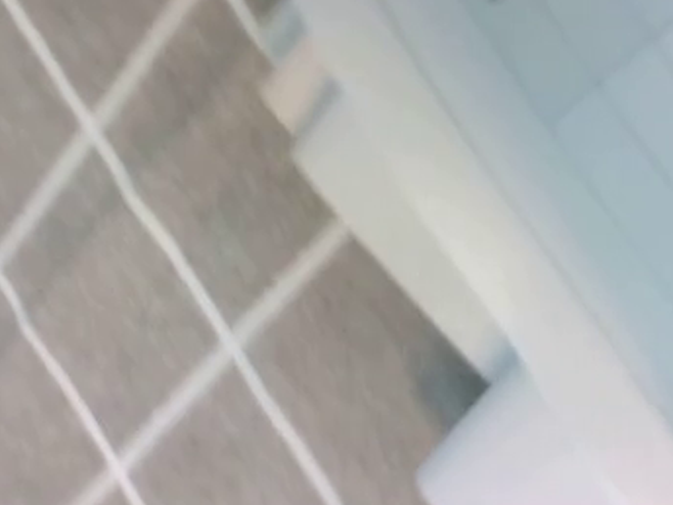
I want to know how far the point at column 118, row 186 is from the camera. (in cm) Seen from the camera, the point at column 118, row 186 lies at a depth of 20.5 centimetres.
Depth to the point at column 325, row 308, please. (in cm) In this image, the depth of the point at column 325, row 308 is roughly 18.0 centimetres.
Quick sanity check: the point at column 321, row 367 more than 10 centimetres out from the camera? Yes
Can you measure the point at column 241, row 151 to the point at column 222, row 472? (in cm) Straight-line distance, the point at column 241, row 151 to the point at column 222, row 472: 5.4 centimetres.
How far from the camera would you say the point at column 241, row 151 is? (in cm) The camera is separated from the point at column 241, row 151 by 18.6 centimetres.
What distance is the point at column 163, row 445 from the camera at? (in cm) The distance from the camera to the point at column 163, row 445 comes out to 20.7 centimetres.
